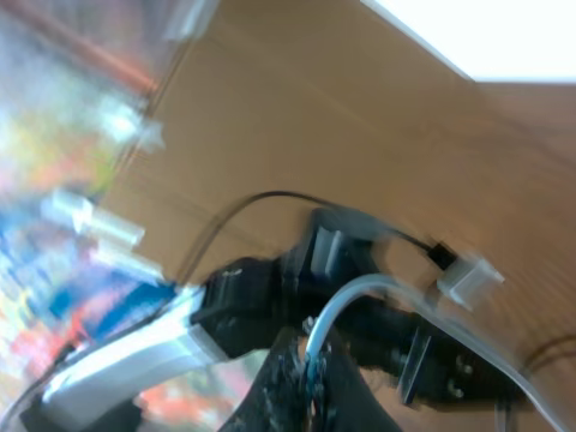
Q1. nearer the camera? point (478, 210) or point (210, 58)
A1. Point (478, 210)

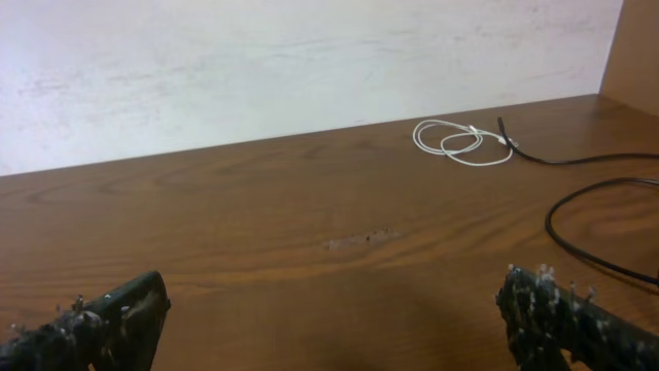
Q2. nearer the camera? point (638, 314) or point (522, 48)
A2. Point (638, 314)

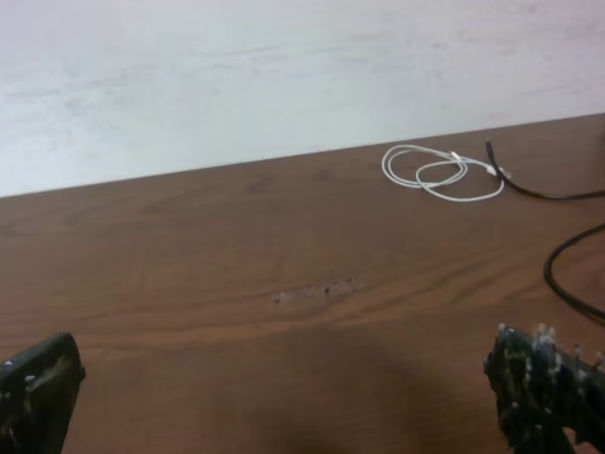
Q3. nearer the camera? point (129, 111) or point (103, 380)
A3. Point (103, 380)

